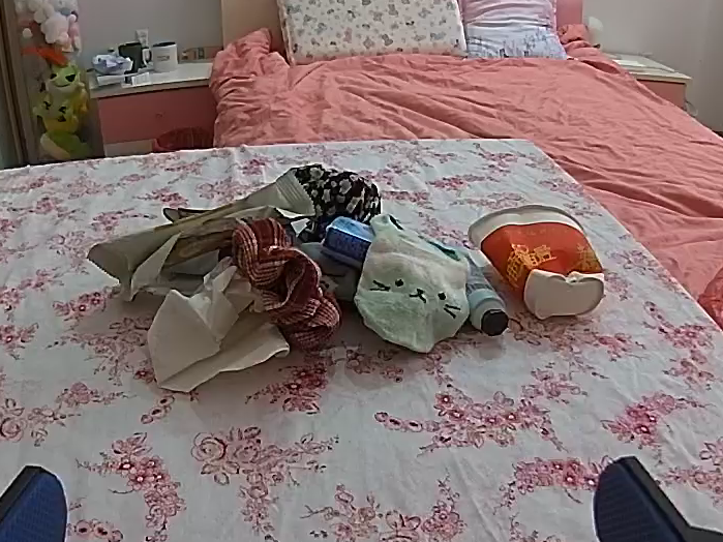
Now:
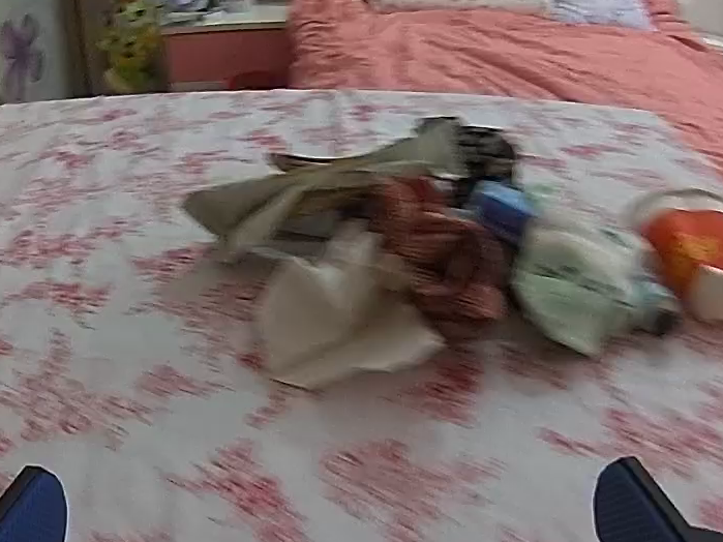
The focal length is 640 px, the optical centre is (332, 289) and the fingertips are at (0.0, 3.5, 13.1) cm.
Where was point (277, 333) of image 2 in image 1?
[161, 351]
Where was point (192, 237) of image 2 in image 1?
[101, 283]
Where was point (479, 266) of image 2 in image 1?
[309, 285]
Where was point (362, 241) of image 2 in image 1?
[224, 273]
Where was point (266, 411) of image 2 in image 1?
[155, 411]
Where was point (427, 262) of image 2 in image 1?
[268, 285]
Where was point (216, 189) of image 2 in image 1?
[115, 242]
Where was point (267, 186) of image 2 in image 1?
[156, 236]
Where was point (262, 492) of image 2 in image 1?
[149, 469]
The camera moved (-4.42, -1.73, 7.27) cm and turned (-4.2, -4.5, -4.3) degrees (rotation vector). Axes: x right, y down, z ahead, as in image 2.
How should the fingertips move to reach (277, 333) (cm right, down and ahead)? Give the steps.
Same point in image 1: (161, 351)
Lens distortion: too large to triangulate
Estimated depth ≈ 28.6 cm
Right of the camera = (x − centre x) × depth ÷ focal length = (277 − 332) × 28.6 ÷ 640 = -2.5 cm
Down from the camera = (y − centre y) × depth ÷ focal length = (333 − 289) × 28.6 ÷ 640 = 2.0 cm
From the fingertips = (right, down, depth) − fingertips = (-2.5, 2.0, 28.6) − (0.0, 3.5, 13.1) = (-2.5, -1.5, 15.5) cm
Between the fingers? no
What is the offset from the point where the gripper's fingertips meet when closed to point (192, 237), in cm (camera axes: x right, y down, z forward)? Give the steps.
Same point in image 1: (101, 283)
Lens distortion: too large to triangulate
Estimated depth ≈ 37.5 cm
Right of the camera = (x − centre x) × depth ÷ focal length = (192 − 332) × 37.5 ÷ 640 = -8.2 cm
Down from the camera = (y − centre y) × depth ÷ focal length = (237 − 289) × 37.5 ÷ 640 = -3.0 cm
From the fingertips = (right, down, depth) − fingertips = (-8.2, -3.0, 37.5) − (0.0, 3.5, 13.1) = (-8.2, -6.5, 24.4) cm
Between the fingers? no
